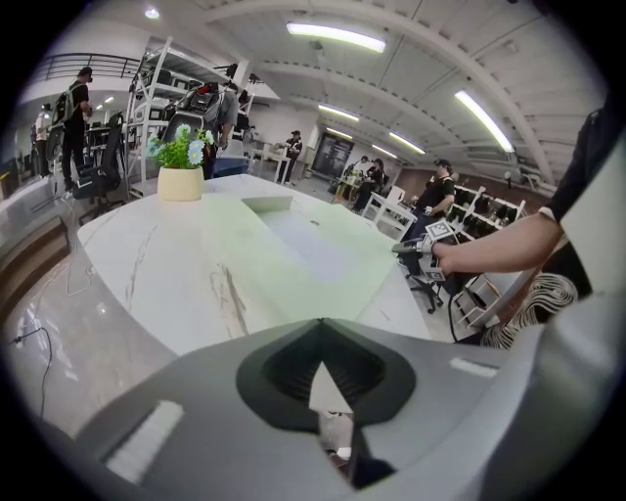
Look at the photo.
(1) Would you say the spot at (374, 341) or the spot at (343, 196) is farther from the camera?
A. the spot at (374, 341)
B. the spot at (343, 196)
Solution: B.
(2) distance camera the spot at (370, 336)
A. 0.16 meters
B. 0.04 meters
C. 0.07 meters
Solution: C.
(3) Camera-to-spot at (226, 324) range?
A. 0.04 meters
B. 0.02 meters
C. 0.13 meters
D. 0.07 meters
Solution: C.
